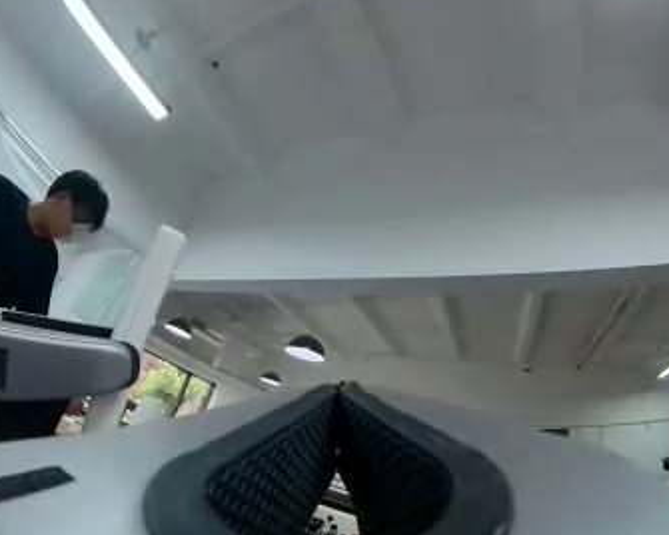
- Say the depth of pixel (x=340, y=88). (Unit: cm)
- 239.2 cm
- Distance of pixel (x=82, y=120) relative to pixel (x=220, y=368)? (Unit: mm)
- 5281 mm
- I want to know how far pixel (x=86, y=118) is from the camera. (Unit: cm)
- 290.4 cm
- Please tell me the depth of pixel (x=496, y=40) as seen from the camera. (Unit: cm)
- 169.0 cm
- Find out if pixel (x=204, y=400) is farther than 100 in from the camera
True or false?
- True
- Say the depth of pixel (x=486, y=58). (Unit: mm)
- 1830 mm
